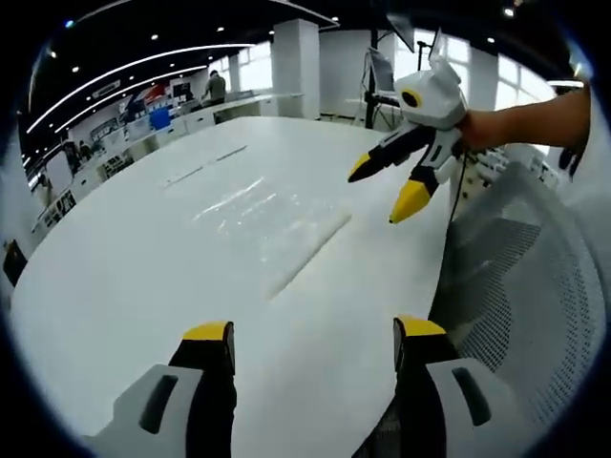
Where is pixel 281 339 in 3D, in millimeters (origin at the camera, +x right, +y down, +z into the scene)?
(-28, 102, 168)

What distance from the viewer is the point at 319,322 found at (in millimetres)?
181

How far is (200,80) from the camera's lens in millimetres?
4319

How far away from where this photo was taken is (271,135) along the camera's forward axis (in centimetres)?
69.1

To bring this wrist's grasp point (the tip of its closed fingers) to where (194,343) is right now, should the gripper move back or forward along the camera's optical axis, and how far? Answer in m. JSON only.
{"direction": "back", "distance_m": 0.049}

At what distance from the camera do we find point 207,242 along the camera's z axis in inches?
10.41

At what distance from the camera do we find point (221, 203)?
33.9 centimetres

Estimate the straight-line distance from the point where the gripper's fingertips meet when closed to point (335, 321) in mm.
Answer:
74

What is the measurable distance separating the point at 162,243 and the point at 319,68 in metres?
4.769

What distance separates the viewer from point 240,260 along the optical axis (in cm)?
24.1

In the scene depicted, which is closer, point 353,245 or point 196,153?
point 353,245

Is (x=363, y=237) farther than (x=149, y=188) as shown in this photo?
No

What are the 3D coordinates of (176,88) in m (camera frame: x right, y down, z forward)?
(-3.415, -3.590, 3.293)

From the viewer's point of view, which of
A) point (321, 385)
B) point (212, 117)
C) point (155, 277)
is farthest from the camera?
point (212, 117)

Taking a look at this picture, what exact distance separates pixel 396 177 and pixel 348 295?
1.028 ft

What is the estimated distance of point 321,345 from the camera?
16.3 cm

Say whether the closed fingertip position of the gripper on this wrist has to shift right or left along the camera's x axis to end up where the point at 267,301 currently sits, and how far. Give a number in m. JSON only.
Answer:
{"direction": "left", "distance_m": 0.043}

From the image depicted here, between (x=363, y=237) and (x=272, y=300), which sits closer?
(x=272, y=300)

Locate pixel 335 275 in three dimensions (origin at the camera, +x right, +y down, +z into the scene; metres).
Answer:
(0.028, 0.051, 0.225)

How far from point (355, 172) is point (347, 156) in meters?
0.278

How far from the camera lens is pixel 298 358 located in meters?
0.154

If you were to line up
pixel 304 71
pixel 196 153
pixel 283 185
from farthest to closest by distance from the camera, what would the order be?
pixel 304 71 > pixel 196 153 > pixel 283 185

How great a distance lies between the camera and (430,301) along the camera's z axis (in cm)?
19.0

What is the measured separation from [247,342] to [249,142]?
24.95 inches

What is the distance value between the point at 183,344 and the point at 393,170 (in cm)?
49.2

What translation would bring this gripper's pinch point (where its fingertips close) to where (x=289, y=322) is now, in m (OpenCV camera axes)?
(-0.018, 0.039, 0.058)

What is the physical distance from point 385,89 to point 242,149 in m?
0.759
